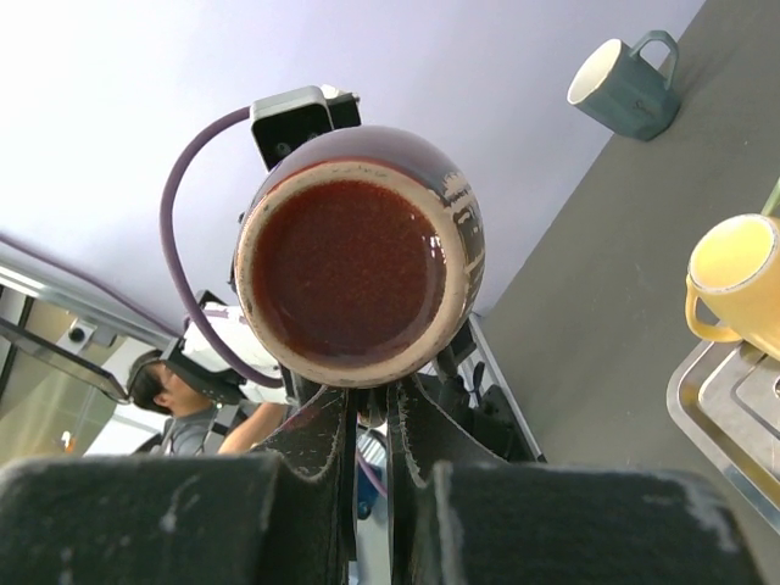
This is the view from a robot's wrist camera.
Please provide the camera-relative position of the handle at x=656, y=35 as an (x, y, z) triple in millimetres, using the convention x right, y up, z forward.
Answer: (291, 285, 516)
